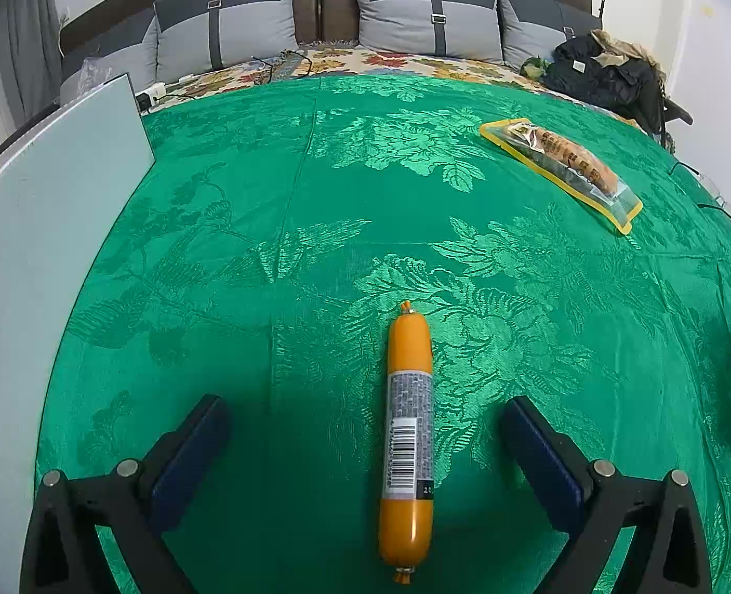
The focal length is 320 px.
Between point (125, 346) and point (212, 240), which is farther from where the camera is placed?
point (212, 240)

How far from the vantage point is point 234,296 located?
0.143 m

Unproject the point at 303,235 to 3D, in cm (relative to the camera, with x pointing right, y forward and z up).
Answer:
(-3.3, 16.8, 3.3)

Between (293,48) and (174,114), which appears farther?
(293,48)

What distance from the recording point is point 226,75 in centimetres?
75.2

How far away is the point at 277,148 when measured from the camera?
0.771 ft

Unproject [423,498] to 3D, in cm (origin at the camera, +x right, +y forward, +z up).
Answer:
(1.7, 8.1, -6.0)

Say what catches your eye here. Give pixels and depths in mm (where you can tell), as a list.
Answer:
- yellow-edged snack pouch [562,173]: 208 mm
- pale board [22,262]
- orange sausage stick [407,438]: 91 mm
- green tablecloth [235,272]: 152 mm

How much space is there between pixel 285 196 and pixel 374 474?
0.541 feet

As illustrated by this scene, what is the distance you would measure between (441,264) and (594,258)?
10.6 centimetres

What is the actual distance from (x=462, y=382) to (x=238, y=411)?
8.7 centimetres

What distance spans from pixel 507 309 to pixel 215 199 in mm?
190

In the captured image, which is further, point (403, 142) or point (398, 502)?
point (403, 142)

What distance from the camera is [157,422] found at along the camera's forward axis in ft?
0.339

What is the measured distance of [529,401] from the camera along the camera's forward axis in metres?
0.097

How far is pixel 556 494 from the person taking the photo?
0.201 feet

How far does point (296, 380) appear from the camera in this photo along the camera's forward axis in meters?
0.118

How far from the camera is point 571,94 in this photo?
29.49 inches
